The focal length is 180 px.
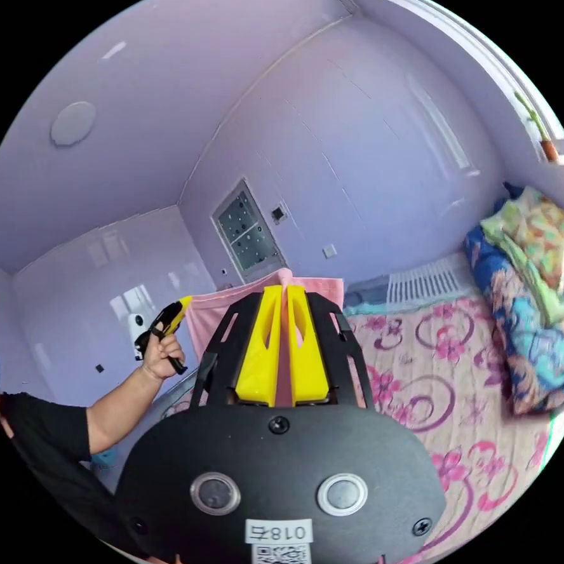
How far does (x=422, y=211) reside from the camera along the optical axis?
104.5 centimetres

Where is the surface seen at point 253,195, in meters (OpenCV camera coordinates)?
(-0.323, -0.996, 1.923)

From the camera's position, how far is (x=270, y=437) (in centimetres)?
4.0

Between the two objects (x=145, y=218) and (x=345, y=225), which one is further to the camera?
(x=145, y=218)

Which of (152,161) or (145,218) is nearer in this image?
(152,161)

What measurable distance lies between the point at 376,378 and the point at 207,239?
2980 millimetres

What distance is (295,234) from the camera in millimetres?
1828

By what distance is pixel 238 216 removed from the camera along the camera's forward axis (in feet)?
7.306

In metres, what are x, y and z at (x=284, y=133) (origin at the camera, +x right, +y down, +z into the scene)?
(0.028, -1.401, 1.370)

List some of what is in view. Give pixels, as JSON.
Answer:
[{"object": "bed cover", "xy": [440, 383]}, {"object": "pink short sleeve", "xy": [210, 312]}]

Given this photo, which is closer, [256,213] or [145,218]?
[256,213]

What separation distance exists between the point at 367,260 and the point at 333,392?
1.615 m

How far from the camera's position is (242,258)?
2.538m

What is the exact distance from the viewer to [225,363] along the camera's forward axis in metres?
0.068

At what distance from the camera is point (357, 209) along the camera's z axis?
1.357 metres

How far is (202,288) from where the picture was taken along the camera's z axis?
10.209 ft

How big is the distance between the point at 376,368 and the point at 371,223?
115.3cm

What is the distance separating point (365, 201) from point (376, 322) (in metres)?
0.975
